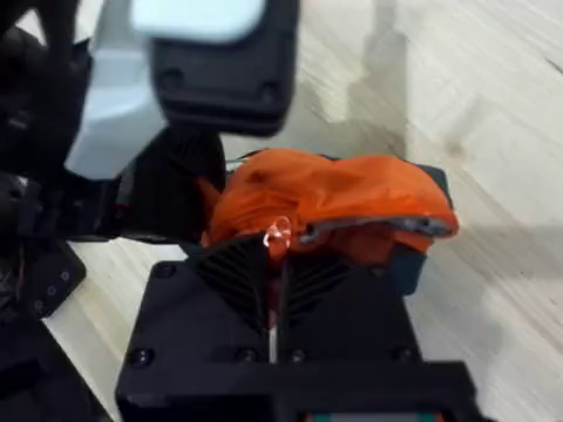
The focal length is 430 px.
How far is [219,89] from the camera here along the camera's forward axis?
0.078m

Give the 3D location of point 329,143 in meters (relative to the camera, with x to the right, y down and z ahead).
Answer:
(0.037, -0.053, 0.335)

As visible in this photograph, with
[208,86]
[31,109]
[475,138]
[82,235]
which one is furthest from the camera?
[475,138]

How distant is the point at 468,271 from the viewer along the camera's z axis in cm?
30.7

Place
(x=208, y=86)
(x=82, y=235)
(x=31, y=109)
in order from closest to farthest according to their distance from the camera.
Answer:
(x=208, y=86)
(x=31, y=109)
(x=82, y=235)

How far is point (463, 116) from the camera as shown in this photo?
310mm

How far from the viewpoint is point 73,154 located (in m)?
0.149

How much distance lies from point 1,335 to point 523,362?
1572 mm

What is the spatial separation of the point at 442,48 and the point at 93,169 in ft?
0.866

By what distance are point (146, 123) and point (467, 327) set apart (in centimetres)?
27.5

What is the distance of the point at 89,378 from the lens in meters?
0.389

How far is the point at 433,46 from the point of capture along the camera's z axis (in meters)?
0.316

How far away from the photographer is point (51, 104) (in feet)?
0.511

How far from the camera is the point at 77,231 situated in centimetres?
18.2

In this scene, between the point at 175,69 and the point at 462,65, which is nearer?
the point at 175,69

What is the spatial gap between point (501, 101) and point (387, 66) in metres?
0.083

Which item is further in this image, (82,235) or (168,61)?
(82,235)

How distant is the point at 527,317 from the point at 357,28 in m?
0.241

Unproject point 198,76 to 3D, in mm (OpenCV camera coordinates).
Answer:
(-15, -25, 78)

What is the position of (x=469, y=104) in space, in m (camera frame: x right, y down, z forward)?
(0.134, -0.076, 0.309)

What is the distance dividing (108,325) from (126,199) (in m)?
0.246

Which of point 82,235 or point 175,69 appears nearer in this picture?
point 175,69

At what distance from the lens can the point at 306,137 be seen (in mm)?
339
